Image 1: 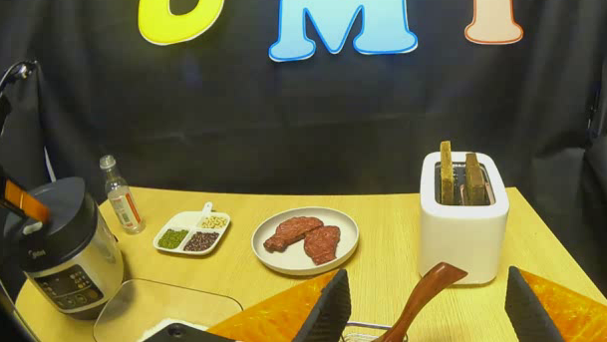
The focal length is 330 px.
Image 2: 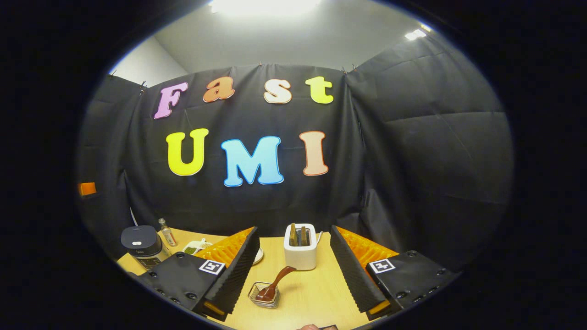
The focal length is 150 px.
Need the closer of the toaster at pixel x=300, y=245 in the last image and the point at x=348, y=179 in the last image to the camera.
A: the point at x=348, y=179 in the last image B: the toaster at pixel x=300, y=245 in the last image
B: the toaster at pixel x=300, y=245 in the last image
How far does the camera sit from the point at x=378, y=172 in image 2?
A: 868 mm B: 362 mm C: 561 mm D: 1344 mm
A: 868 mm
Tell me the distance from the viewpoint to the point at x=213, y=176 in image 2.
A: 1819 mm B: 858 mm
B: 858 mm
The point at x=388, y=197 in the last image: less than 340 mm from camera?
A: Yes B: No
B: No
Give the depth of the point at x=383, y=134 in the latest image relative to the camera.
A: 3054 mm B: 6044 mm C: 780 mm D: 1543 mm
C: 780 mm
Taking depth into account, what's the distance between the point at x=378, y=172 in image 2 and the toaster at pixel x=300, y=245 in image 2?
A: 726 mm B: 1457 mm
A: 726 mm
